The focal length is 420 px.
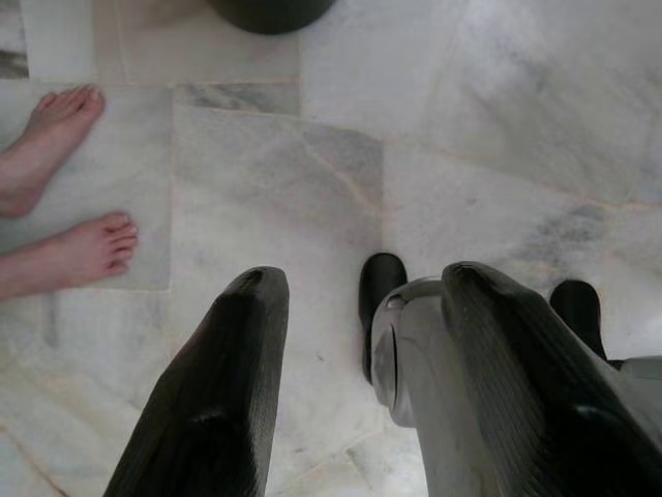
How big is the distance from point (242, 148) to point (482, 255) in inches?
16.05

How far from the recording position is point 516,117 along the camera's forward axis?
64.5 cm

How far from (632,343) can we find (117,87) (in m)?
0.900

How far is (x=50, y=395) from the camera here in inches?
27.02

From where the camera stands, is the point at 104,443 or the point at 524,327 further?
the point at 104,443

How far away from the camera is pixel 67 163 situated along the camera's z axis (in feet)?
2.229

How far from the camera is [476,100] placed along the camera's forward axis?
25.46 inches

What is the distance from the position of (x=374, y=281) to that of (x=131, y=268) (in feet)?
1.271

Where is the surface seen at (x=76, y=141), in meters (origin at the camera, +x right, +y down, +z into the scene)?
(-0.408, -0.163, 0.663)

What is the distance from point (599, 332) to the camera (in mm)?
629

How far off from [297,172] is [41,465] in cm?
63.9

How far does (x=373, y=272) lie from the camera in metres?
0.633

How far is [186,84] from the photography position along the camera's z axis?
2.186 ft

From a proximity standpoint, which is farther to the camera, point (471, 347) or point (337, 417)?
point (337, 417)

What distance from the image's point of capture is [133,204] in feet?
2.201

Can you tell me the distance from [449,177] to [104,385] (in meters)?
0.644

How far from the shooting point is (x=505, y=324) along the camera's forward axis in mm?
71

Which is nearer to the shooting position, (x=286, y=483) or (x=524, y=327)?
(x=524, y=327)

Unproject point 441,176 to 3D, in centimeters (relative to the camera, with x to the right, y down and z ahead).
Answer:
(16.5, -10.5, 64.6)

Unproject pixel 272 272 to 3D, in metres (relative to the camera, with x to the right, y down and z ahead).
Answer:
(-0.014, 0.006, 0.094)

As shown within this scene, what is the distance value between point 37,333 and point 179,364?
783mm
